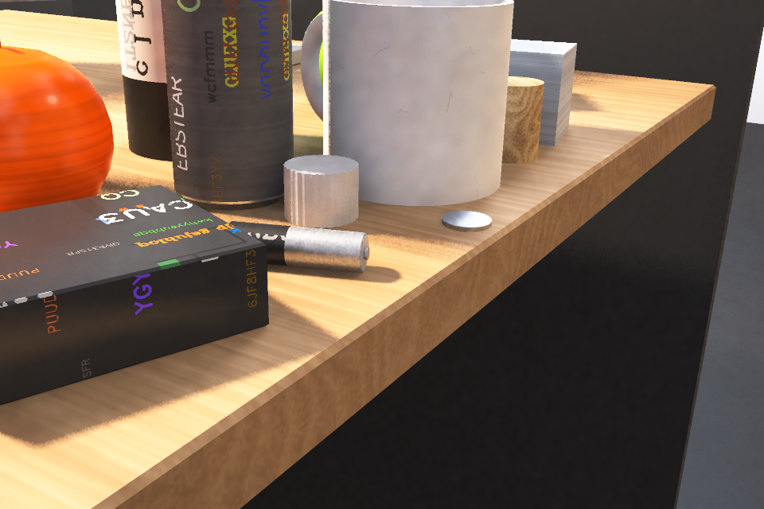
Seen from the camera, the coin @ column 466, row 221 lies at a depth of thirty-five centimetres.
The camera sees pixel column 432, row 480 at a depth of one hundred twelve centimetres.
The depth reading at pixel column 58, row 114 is thirty centimetres.
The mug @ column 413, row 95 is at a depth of thirty-five centimetres.
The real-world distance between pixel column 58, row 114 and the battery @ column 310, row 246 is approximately ten centimetres.
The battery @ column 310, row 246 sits twenty-nine centimetres from the camera.
